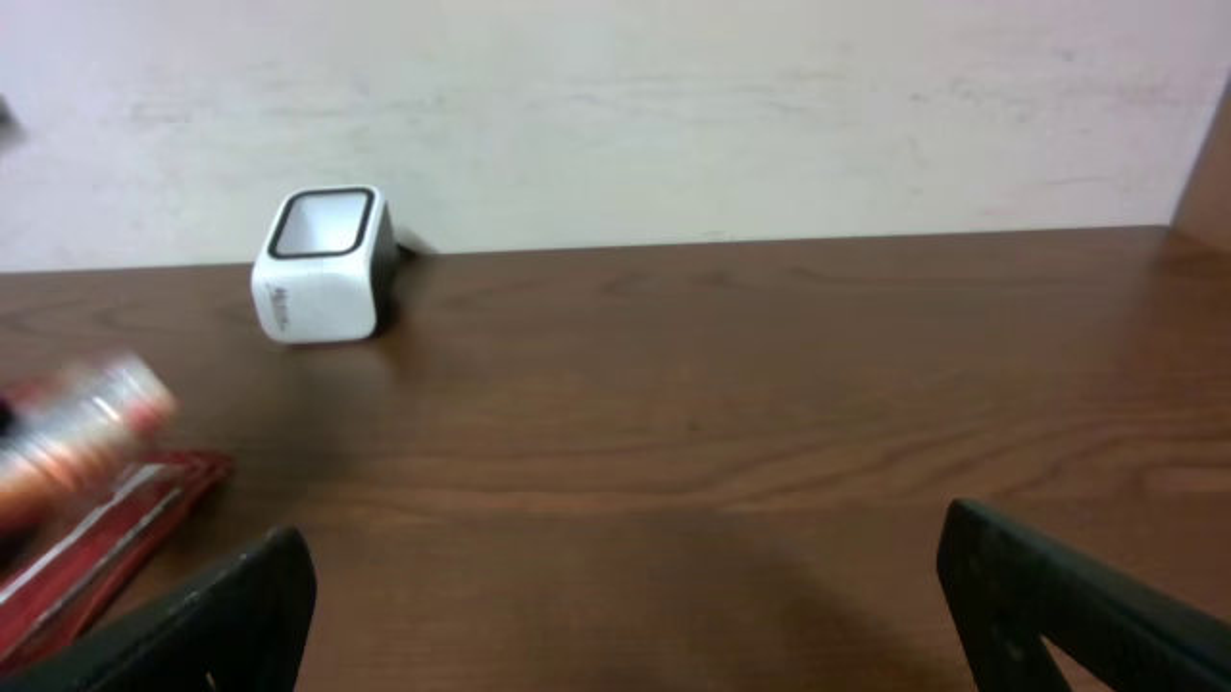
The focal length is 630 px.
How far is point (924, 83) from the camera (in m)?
0.539
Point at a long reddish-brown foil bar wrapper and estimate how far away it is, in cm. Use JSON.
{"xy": [58, 594], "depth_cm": 26.5}
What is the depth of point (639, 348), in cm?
45.6
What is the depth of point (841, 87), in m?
0.541
